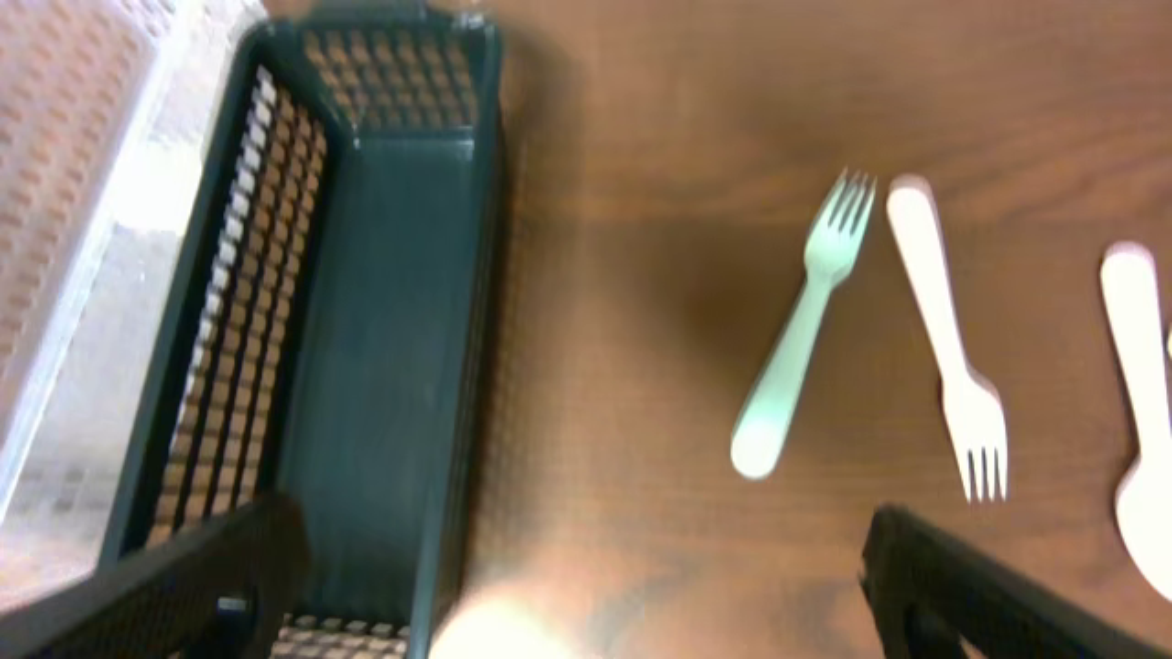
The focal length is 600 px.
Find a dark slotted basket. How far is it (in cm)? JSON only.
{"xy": [306, 403], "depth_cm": 31.8}
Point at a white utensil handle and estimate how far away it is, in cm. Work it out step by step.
Position in the image: (1128, 266)
Edges: (1124, 242), (1149, 458)
Size in pixels = √((1149 − 1124)² + (458 − 242)²) = 217 px
Physical size ≈ 10.9 cm
Distance = focal length × physical size ÷ size in pixels = 600 × 10.9 ÷ 217 = 30.1 cm
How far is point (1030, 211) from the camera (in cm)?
31.0
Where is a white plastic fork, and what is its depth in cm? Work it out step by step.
Position in the image: (975, 414)
Edges: (907, 176), (996, 495)
Size in pixels = √((996 − 907)² + (495 − 176)²) = 331 px
Physical size ≈ 16.8 cm
Distance = focal length × physical size ÷ size in pixels = 600 × 16.8 ÷ 331 = 30.5 cm
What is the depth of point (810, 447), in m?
0.29
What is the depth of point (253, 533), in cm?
8.3
